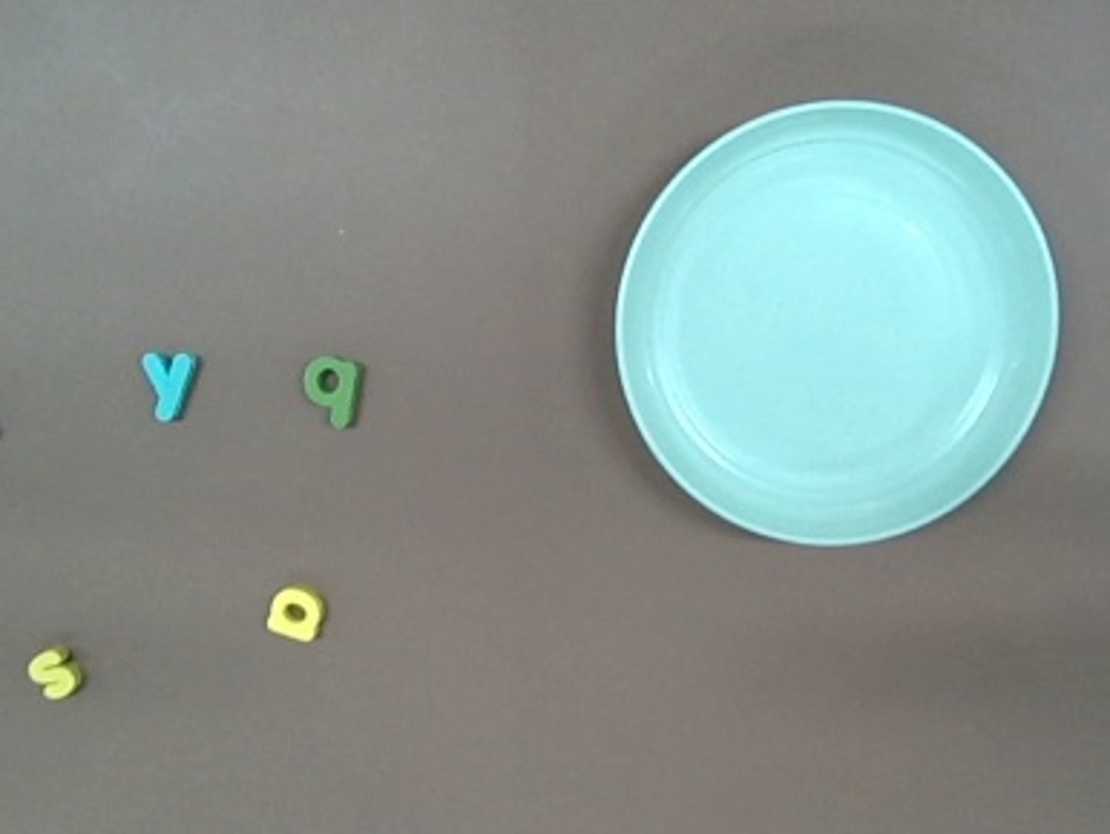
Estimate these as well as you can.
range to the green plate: 51.9 cm.
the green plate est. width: 19.8 cm.
